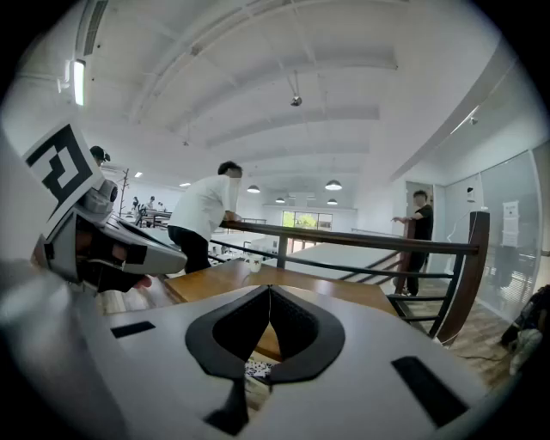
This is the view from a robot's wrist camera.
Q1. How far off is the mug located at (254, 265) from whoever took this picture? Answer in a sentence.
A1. The estimated depth of the mug located at (254, 265) from the camera is 0.75 meters.

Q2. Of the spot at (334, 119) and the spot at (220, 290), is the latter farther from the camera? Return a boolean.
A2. false

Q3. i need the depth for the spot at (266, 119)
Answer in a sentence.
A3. In camera coordinates, the spot at (266, 119) has a depth of 2.77 meters.

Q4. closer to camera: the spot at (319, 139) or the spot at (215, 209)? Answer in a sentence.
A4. In this photo, of the spot at (319, 139) and the spot at (215, 209), the one closer to the camera is the spot at (215, 209).

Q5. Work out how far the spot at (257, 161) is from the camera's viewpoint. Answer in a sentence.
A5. The distance between the lens and the spot at (257, 161) is 4.48 meters.

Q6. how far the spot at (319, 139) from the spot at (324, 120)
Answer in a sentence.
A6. The 3D distance between the spot at (319, 139) and the spot at (324, 120) comes to 0.67 meters.

